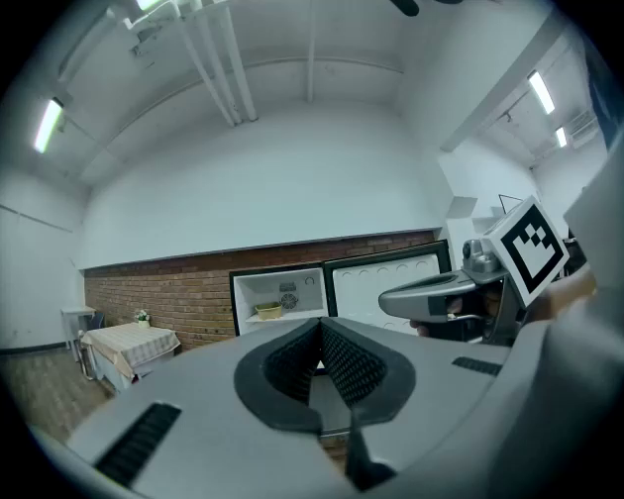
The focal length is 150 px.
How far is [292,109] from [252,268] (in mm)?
1700

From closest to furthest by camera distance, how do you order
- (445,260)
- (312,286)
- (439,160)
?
(445,260), (312,286), (439,160)

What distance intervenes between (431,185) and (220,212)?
185.7 centimetres

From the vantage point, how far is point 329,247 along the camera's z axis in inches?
45.70

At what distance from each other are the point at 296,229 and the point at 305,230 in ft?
0.209

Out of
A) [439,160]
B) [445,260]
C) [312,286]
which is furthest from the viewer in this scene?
[439,160]

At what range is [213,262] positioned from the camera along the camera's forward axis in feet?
3.700

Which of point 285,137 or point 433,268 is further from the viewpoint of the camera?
point 285,137

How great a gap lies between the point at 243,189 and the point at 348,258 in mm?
1033

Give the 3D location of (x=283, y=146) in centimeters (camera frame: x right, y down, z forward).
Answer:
(-25.4, -92.2, 116.1)

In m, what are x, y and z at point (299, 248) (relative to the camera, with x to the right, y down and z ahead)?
(-0.096, -0.012, 1.155)

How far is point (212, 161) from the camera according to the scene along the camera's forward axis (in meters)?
1.130

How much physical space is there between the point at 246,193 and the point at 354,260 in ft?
3.321

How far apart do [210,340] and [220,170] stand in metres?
1.467

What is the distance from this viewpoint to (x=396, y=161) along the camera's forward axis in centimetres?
115.2

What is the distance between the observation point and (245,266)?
113.7 centimetres

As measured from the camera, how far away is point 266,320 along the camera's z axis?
0.605m

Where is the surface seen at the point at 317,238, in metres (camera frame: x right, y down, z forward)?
(0.038, -0.080, 1.039)

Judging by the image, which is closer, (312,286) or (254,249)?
(312,286)

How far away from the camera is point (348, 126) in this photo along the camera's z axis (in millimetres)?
1210

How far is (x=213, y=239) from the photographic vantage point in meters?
1.026

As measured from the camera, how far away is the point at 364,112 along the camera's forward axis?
1258 millimetres

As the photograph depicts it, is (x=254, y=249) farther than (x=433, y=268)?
Yes
